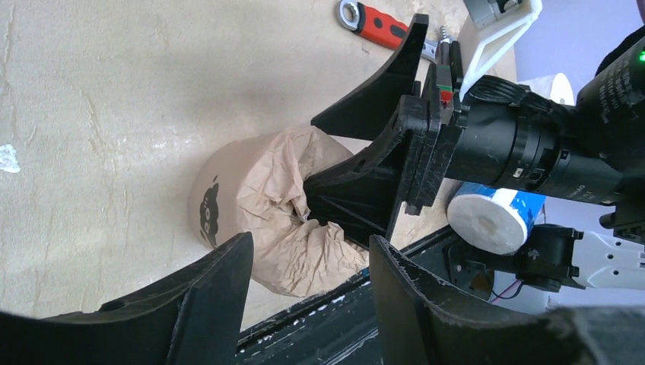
**If I stand where the camera is, which way do I move my hand to go from the red-handled wrench @ (376,23) to the brown-wrapped roll @ (243,190), right or left?
[1] left
[2] right**
1

**If you stood behind the lens, would the red-handled wrench @ (376,23) be on your right compared to the brown-wrapped roll @ (243,190)?
[1] yes
[2] no**
1

**Is the sign of range_to(the red-handled wrench @ (376,23)) minus range_to(the brown-wrapped roll @ (243,190)) negative or positive?
[1] positive
[2] negative**
1

